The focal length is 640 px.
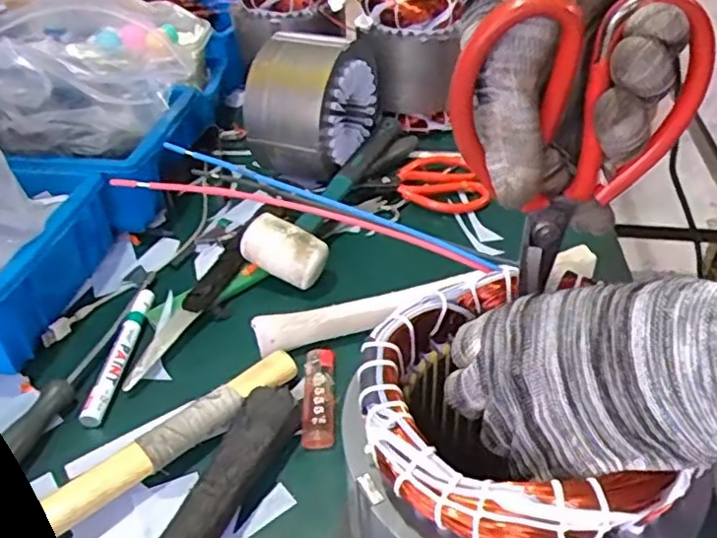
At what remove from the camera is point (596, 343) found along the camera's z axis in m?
0.235

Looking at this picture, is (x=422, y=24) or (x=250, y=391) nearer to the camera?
(x=250, y=391)

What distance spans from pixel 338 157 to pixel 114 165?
0.722ft

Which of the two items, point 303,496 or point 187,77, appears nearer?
point 303,496

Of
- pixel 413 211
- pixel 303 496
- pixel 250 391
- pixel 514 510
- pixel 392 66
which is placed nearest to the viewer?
pixel 514 510

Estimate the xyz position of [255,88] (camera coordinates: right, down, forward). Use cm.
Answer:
(-10.3, -18.0, 64.2)

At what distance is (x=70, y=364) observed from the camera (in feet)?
1.730

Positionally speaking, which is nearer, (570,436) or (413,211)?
(570,436)

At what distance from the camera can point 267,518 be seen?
0.412 meters

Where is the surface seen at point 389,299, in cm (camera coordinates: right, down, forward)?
(2.6, 2.5, 53.2)

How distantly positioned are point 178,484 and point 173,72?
45.2 centimetres

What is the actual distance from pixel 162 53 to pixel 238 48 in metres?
0.110

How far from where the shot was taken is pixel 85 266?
610mm

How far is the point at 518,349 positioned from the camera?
0.251 meters

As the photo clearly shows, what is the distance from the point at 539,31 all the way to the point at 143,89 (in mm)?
556

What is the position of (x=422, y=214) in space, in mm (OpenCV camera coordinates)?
(66, -57, 667)

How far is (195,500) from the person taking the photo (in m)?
0.399

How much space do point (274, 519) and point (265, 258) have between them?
229 millimetres

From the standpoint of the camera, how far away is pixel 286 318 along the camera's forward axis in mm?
511

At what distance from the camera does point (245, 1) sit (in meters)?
0.776

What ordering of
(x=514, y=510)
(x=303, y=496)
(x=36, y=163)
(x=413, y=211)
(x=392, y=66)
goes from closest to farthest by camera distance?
1. (x=514, y=510)
2. (x=303, y=496)
3. (x=36, y=163)
4. (x=413, y=211)
5. (x=392, y=66)

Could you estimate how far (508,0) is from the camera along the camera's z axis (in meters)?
0.215

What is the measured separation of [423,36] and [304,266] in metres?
0.339
